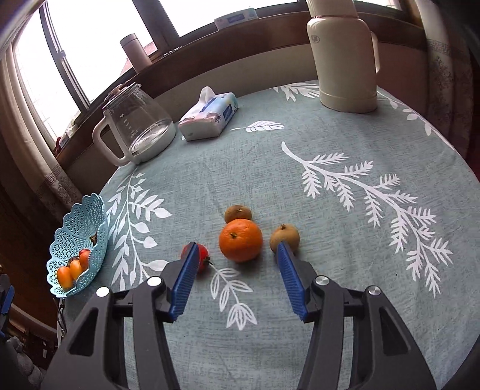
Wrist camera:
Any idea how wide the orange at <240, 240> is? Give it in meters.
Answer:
About 0.039 m
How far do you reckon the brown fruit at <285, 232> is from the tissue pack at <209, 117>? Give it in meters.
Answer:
About 0.277 m
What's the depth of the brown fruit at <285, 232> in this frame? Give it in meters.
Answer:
About 0.152 m
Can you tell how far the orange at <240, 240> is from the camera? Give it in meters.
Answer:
About 0.153 m
